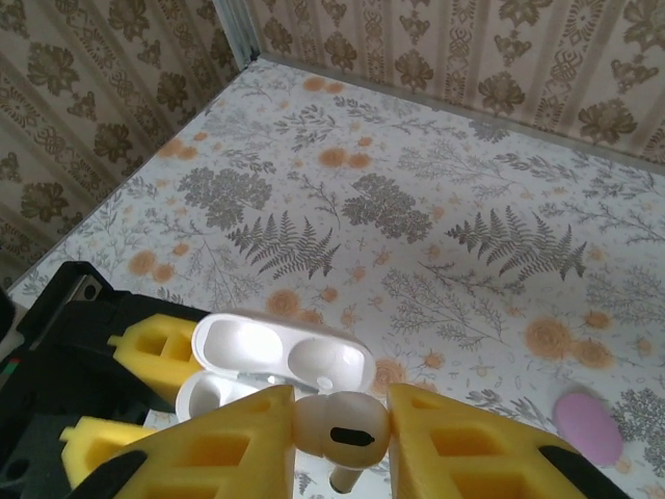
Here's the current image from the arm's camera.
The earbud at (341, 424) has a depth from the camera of 8.0 cm.
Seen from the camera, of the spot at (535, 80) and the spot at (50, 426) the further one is the spot at (535, 80).
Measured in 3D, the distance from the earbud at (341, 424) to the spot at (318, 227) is 46.3 cm.
